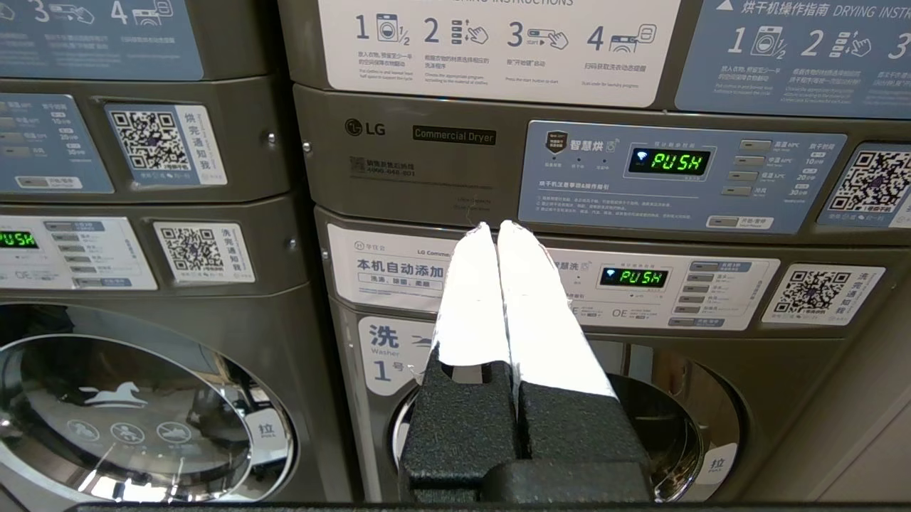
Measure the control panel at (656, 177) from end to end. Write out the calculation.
Physical size ≈ 28.1 cm
Opposite edges: (523, 172), (822, 185)
Size in the image = √((822 - 523)² + (185 - 172)²) = 299 px
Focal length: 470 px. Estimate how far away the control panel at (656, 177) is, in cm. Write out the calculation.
Distance from the camera = focal length · physical size / size in the image = 470 · 28.1 / 299 = 44.2 cm
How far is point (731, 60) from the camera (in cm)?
36.7
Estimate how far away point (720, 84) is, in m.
0.379
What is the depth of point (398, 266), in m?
0.515
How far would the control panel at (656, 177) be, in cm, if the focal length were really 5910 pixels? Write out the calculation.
Distance from the camera = focal length · physical size / size in the image = 5910 · 28.1 / 299 = 555.4 cm
